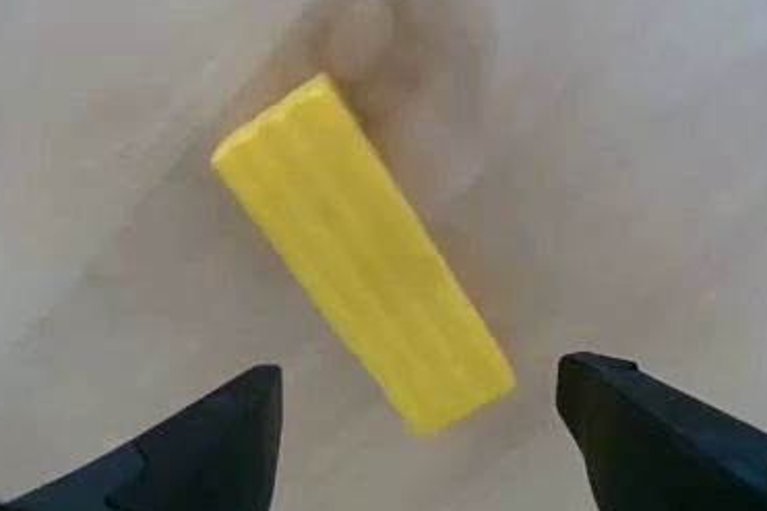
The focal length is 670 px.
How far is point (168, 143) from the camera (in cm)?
12.7
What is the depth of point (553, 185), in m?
0.136
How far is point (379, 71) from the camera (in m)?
0.124
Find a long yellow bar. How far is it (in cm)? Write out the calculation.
Pixel: (300, 168)
Edges: (314, 299), (422, 226)
Apparent span = √((422 − 314)² + (299 − 226)²) = 130 px
Real span ≈ 2.4 cm
Depth = focal length × real span ÷ apparent span = 670 × 2.4 ÷ 130 = 12.4 cm
